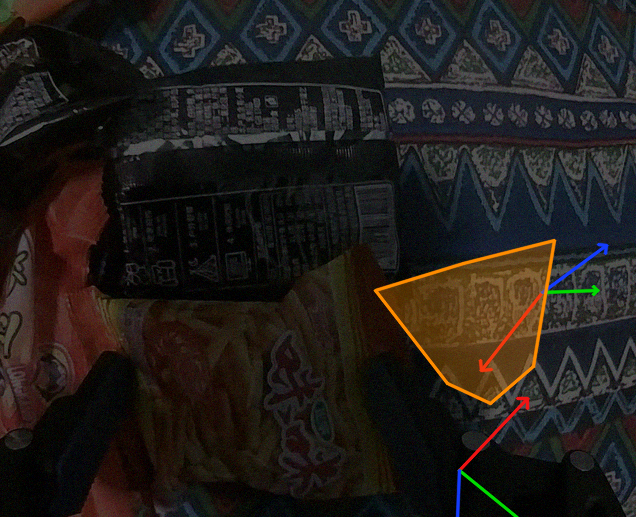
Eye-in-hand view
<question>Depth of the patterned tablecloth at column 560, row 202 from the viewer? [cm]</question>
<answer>14.8 centimeters</answer>
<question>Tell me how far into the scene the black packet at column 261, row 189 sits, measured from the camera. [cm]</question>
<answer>12.0 centimeters</answer>
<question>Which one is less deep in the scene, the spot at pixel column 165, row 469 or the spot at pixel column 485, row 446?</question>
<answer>the spot at pixel column 485, row 446</answer>
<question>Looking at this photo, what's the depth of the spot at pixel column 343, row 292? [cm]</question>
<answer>11.2 centimeters</answer>
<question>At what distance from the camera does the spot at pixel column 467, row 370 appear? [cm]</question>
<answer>13.6 centimeters</answer>
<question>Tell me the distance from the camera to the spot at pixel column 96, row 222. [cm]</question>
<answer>11.0 centimeters</answer>
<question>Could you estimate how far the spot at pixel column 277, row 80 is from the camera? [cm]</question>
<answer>12.3 centimeters</answer>
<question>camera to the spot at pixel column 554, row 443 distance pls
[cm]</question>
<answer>12.8 centimeters</answer>
